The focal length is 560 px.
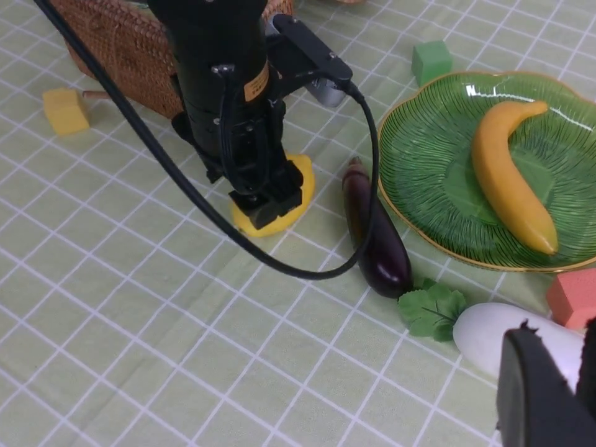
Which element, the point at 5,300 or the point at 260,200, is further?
the point at 5,300

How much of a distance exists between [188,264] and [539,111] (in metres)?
0.379

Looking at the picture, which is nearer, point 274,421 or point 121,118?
point 274,421

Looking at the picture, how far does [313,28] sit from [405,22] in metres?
0.117

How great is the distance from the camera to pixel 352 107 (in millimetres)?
630

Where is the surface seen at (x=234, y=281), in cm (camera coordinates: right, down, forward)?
(-5.7, 5.2, 51.2)

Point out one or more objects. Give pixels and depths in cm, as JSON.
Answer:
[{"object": "green block", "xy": [432, 61], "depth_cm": 61.5}, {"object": "radish", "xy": [488, 329], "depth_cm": 41.4}]

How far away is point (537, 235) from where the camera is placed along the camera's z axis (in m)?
0.477

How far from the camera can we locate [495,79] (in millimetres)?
581

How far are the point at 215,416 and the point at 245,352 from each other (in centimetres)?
5.5

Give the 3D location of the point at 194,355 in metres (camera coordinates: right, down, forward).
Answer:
(-0.085, 0.110, 0.473)

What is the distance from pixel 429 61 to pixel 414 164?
13.1 centimetres

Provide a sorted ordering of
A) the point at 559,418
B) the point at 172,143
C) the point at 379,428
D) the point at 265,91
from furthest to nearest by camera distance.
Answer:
1. the point at 172,143
2. the point at 379,428
3. the point at 265,91
4. the point at 559,418

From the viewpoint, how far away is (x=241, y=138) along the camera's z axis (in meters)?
0.383

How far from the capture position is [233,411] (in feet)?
1.453

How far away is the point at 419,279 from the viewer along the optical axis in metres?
0.495

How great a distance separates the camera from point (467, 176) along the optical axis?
0.559 m

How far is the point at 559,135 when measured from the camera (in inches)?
22.23
